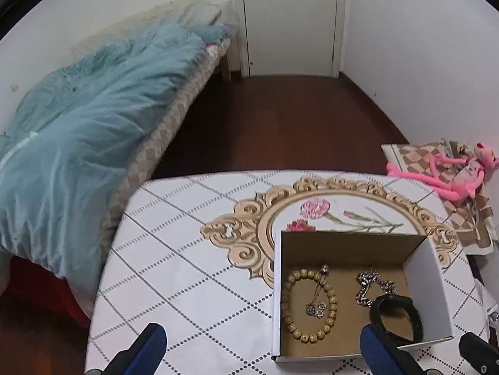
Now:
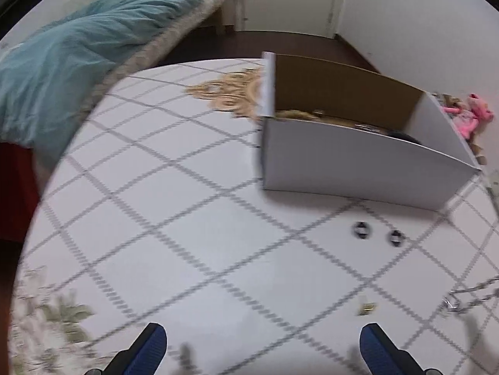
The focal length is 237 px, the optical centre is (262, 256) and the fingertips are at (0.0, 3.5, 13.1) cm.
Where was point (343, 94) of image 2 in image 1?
[348, 250]
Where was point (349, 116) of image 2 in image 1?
[353, 260]
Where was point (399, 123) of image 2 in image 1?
[399, 258]
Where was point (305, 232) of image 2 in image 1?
out of view
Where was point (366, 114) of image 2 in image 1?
[368, 260]
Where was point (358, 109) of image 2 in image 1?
[360, 255]
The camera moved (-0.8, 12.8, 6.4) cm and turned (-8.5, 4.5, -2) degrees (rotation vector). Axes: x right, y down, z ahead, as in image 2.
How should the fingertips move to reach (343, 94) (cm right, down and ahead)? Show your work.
Same point in image 1: (348, 250)
Lens distortion: too large to triangulate
Depth by eye ~ 19.6 cm
Right of the camera ~ 8.5 cm
Down from the camera ~ -16.9 cm
From the fingertips = (right, down, depth) - fingertips = (8.5, -16.9, 19.6) - (0.0, 3.5, 13.1) = (8.5, -20.4, 6.5) cm
Would the fingertips close on that exact spot? no
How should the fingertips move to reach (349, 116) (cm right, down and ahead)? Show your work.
Same point in image 1: (353, 260)
Lens distortion: too large to triangulate
Depth by eye ~ 22.0 cm
Right of the camera ~ 9.8 cm
Down from the camera ~ -15.7 cm
From the fingertips = (right, down, depth) - fingertips = (9.8, -15.7, 22.0) - (0.0, 3.5, 13.1) = (9.8, -19.2, 8.9) cm
Would the fingertips close on that exact spot? no
